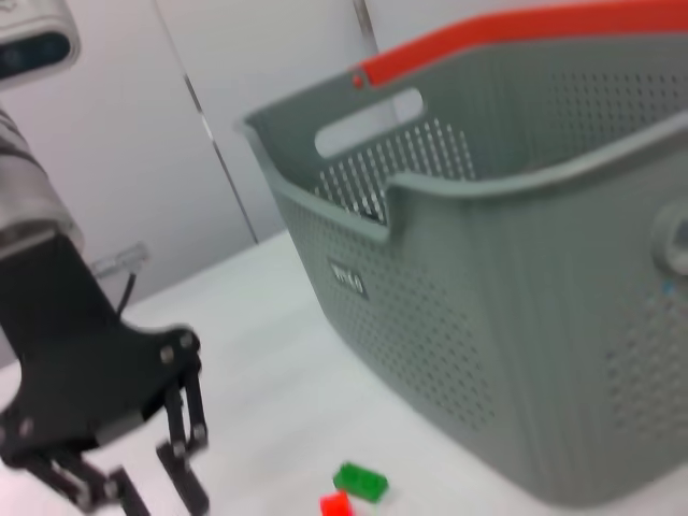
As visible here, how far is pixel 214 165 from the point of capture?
0.84 meters

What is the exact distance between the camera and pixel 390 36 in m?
0.77

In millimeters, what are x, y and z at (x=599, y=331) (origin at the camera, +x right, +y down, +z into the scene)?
(104, 29, 274)

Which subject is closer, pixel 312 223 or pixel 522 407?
pixel 522 407

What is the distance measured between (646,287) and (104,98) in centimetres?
67.5

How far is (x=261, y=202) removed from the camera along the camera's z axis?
88.4 centimetres

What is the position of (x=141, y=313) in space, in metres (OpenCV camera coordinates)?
(-0.234, 0.058, 0.733)

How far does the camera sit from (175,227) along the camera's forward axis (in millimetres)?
857

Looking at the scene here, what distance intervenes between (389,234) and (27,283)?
188 millimetres

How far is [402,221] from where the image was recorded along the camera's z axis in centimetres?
29.8

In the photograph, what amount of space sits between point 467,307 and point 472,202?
2.52 inches

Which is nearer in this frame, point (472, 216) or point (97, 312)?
point (472, 216)

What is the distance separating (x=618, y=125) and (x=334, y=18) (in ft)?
1.43

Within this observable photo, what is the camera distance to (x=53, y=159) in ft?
2.54

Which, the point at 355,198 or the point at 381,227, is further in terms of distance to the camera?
the point at 355,198

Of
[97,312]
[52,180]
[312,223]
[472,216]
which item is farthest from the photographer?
[52,180]

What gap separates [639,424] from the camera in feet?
1.01

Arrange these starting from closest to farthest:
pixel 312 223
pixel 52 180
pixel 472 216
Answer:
pixel 472 216 < pixel 312 223 < pixel 52 180

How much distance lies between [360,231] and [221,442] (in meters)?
0.23

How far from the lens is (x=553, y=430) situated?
0.30m

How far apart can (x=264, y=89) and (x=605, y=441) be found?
643 mm

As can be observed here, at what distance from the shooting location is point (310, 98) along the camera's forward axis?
1.786ft

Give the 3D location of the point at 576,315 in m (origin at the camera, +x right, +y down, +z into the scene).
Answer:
(0.092, 0.022, 0.267)
